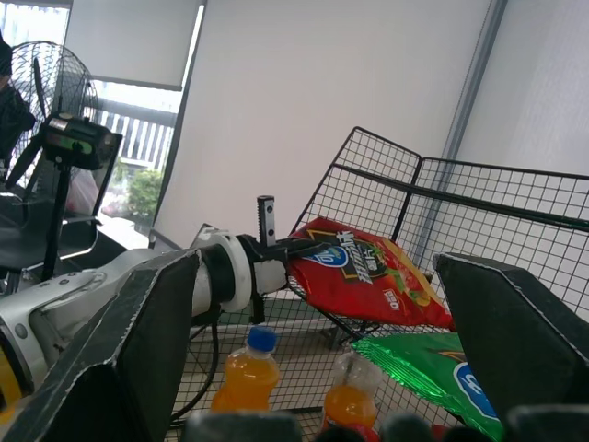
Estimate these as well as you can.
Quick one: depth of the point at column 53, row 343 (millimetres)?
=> ~218 millimetres.
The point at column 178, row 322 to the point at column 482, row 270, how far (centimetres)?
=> ~7.0 centimetres.
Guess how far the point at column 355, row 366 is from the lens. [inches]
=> ~15.9 inches.
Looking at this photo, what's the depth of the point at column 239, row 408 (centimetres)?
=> ~34.2 centimetres.
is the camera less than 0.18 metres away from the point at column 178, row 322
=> Yes.
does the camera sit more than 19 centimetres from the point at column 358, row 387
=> Yes.
